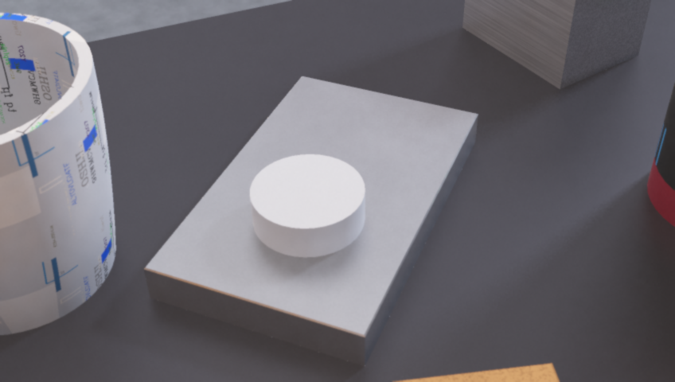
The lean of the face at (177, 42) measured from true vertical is 90°.
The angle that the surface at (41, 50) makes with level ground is 89°.
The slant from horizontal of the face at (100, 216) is 84°.
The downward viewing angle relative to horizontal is 40°.
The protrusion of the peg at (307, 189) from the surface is 0.014 m.
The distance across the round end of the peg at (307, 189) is 0.042 m.
